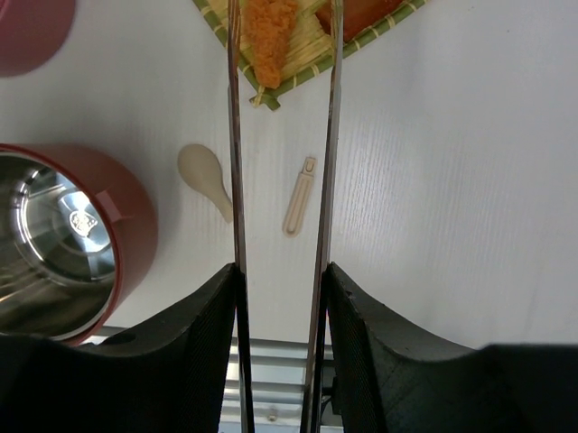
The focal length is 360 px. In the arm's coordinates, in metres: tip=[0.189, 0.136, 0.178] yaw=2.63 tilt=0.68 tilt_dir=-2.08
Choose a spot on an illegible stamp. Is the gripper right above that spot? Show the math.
Illegible stamp: at (81, 220)
Where the gripper would land: (283, 206)
Offset right in the image ≈ -0.179 m
Offset up in the image ≈ -0.014 m
Image right, in the arm's axes = (cos(yaw), sin(yaw)) = (cos(2.63), sin(2.63)) = (-0.872, 0.490)
Image up, in the arm's axes = (-sin(yaw), cos(yaw)) = (-0.490, -0.872)
Move = offset right × image right + offset up × image up = -0.179 × (-0.872, 0.490) + (-0.014) × (-0.490, -0.872) = (0.163, -0.076) m
New position = tip + move = (0.189, 0.136) + (0.163, -0.076) = (0.352, 0.060) m
Distance to move = √(0.163² + (-0.076)²) = 0.180 m
Lined up (within 0.02 m)? 0.180 ≥ 0.02, so no
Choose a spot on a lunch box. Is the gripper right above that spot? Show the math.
Lunch box: at (134, 237)
Where the gripper would land: (283, 206)
Offset right in the image ≈ -0.102 m
Offset up in the image ≈ -0.012 m
Image right, in the arm's axes = (cos(yaw), sin(yaw)) = (cos(2.63), sin(2.63)) = (-0.872, 0.490)
Image up, in the arm's axes = (-sin(yaw), cos(yaw)) = (-0.490, -0.872)
Move = offset right × image right + offset up × image up = -0.102 × (-0.872, 0.490) + (-0.012) × (-0.490, -0.872) = (0.095, -0.040) m
New position = tip + move = (0.189, 0.136) + (0.095, -0.040) = (0.284, 0.096) m
Distance to move = √(0.095² + (-0.040)²) = 0.103 m
Lined up (within 0.02 m)? 0.103 ≥ 0.02, so no
